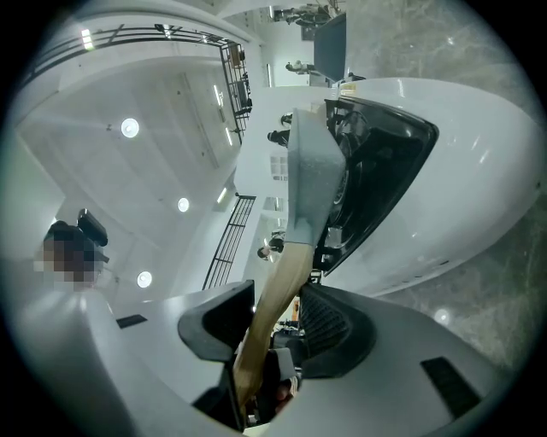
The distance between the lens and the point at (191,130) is 4.11 metres.
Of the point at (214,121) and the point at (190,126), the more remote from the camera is the point at (214,121).
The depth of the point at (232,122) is 5.72 metres.
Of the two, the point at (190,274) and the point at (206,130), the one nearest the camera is the point at (190,274).
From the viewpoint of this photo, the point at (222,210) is 5.22 metres away.
